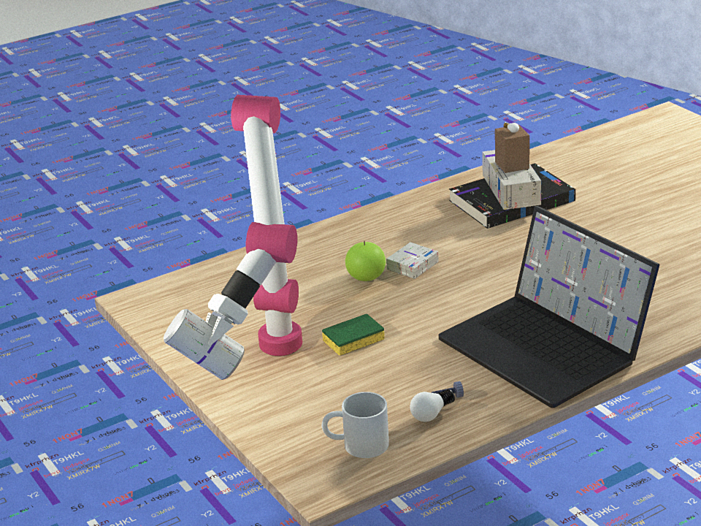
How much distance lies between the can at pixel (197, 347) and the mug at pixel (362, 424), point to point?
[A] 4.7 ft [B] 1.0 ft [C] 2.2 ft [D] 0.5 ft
[B] 1.0 ft
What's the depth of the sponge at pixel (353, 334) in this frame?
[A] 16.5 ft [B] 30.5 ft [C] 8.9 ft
[C] 8.9 ft
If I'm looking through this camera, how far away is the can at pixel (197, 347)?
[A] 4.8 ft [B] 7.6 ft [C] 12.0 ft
[B] 7.6 ft
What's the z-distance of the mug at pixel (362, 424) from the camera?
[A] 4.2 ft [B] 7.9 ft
[B] 7.9 ft
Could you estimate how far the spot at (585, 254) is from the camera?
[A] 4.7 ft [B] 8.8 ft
[B] 8.8 ft
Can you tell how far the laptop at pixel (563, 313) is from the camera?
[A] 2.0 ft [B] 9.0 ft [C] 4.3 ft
[B] 9.0 ft
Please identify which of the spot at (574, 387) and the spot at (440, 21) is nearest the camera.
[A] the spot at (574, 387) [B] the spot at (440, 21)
[A] the spot at (574, 387)
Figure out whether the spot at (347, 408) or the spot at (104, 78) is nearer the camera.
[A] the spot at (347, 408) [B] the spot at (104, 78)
[A] the spot at (347, 408)
